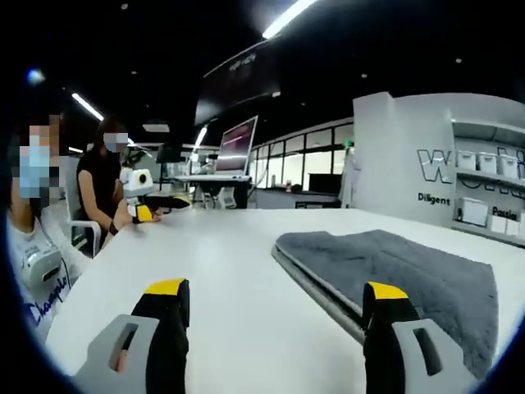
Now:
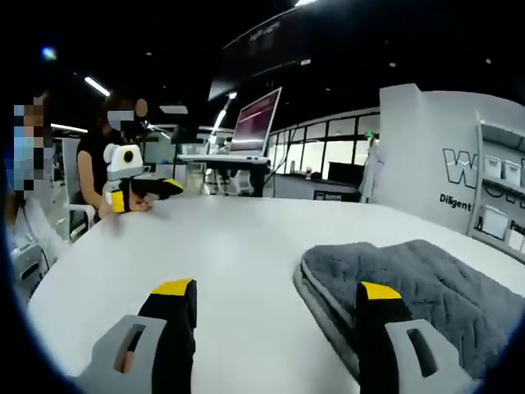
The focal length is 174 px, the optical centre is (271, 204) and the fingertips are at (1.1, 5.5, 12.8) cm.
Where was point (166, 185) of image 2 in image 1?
[177, 200]
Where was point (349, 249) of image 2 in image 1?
[308, 234]
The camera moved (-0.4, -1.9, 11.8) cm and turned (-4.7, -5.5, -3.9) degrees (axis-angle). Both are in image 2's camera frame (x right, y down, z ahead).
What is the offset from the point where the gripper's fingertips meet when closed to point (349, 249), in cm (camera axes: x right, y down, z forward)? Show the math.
In image 1: (308, 234)
Lens distortion: too large to triangulate
Depth ≈ 19.6 cm
Right of the camera ≈ 9.6 cm
Down from the camera ≈ 5.5 cm
Offset = (right, down, depth) - fingertips = (9.6, 5.5, 19.6) - (1.1, 5.5, 12.8) = (8.5, 0.0, 6.8) cm
Would closing now pinch that exact spot? no
